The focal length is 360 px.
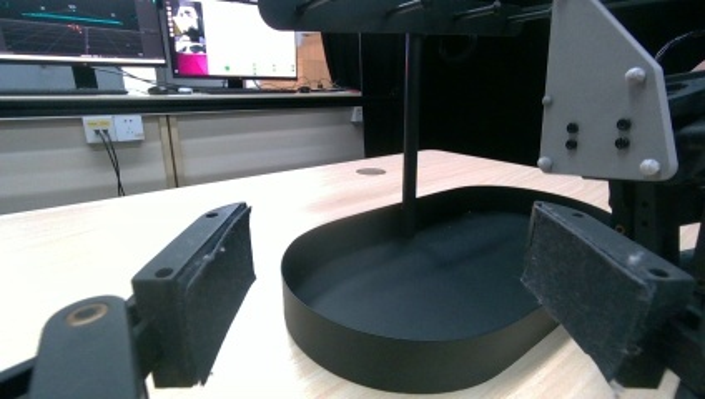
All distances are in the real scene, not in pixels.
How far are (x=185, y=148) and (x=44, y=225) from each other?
3.526ft

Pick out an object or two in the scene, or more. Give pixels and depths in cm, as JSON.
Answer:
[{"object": "tray", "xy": [366, 349], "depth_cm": 16.3}]

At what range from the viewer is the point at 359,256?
29.0 cm

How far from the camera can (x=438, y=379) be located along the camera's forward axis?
163 millimetres

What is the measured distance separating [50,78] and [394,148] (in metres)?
1.45

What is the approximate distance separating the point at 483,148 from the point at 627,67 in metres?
1.04

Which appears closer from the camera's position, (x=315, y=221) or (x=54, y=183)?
(x=315, y=221)

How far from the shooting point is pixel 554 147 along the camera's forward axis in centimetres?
17.1

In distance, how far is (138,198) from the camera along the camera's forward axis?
0.46 m

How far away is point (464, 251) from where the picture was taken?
0.30 m

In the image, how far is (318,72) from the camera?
1.97 m

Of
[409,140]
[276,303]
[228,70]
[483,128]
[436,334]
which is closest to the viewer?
[436,334]

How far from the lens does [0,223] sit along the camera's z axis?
1.240ft

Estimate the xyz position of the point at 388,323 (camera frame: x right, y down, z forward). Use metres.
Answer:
(0.021, 0.073, 0.212)

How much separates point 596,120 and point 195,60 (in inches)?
69.76

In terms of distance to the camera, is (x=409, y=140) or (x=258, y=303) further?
(x=409, y=140)

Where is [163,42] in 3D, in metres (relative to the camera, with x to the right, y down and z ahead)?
(-0.815, -0.680, 1.546)

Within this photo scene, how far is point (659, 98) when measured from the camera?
0.13m
